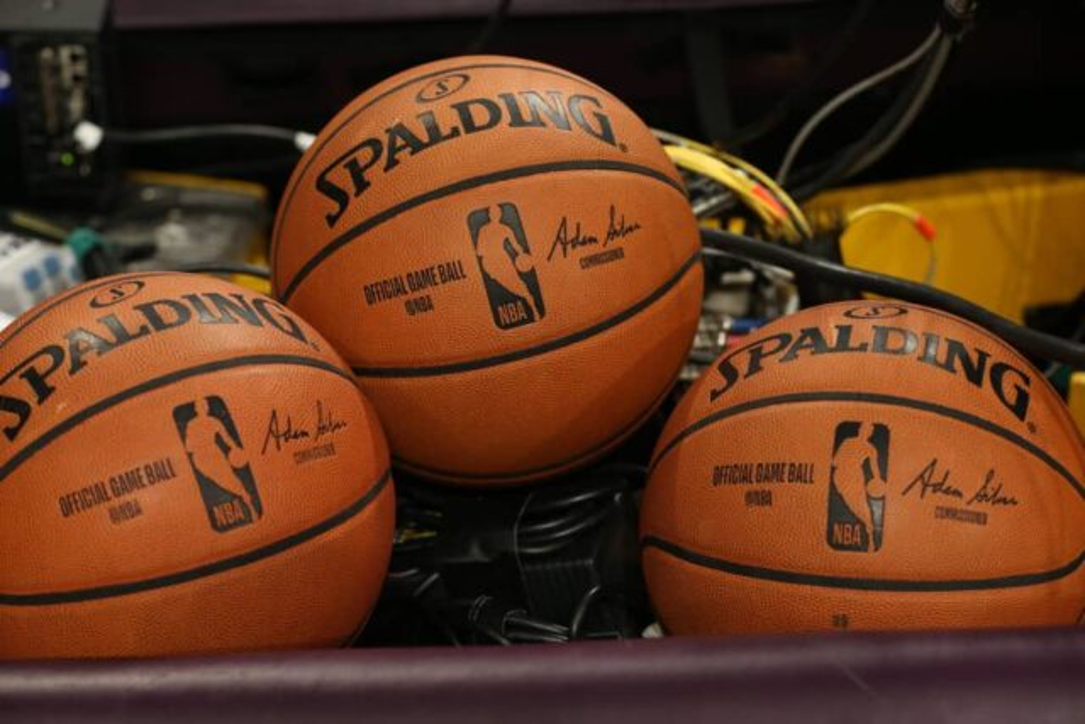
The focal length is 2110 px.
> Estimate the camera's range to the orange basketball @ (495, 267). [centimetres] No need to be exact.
119 cm
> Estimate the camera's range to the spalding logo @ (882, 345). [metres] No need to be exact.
1.15 m
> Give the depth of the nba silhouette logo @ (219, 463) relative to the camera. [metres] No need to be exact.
1.08 m
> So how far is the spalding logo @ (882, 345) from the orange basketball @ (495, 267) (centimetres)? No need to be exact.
22 cm
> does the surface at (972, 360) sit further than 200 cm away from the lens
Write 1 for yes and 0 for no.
0
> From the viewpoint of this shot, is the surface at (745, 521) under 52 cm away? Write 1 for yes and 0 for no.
0
